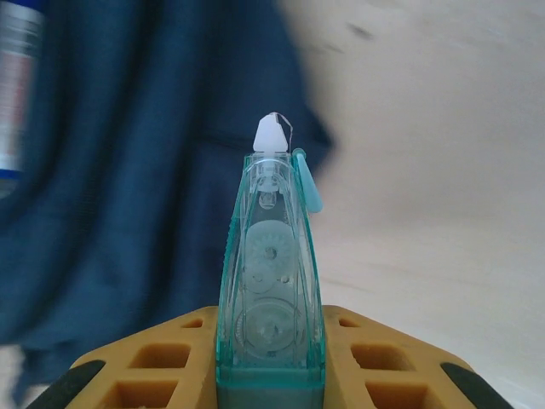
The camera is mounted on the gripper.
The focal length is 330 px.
Along the camera's viewing axis, pixel (324, 243) is eight inches out.
Looking through the camera, pixel (9, 107) is about eight inches away.
The photo places pixel (476, 180) at a depth of six inches.
The range from the camera to pixel (177, 81) is seven inches.
The camera sees pixel (346, 175) at a depth of seven inches.
Between pixel (512, 179) and pixel (350, 264), the one that lies farther from the camera is pixel (350, 264).
